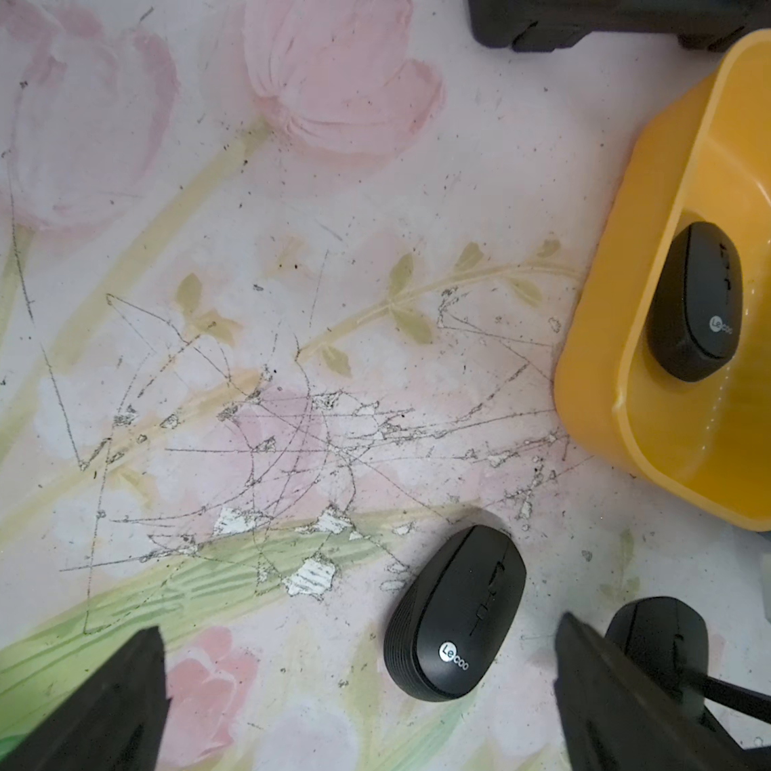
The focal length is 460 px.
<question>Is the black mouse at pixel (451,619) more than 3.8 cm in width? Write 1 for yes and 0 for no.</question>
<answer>1</answer>
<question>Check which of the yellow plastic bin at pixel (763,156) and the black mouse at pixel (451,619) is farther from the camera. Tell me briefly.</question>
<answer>Probably the yellow plastic bin.</answer>
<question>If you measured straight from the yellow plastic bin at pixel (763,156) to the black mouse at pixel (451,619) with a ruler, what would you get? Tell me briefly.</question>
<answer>It comes to 35.7 cm.</answer>
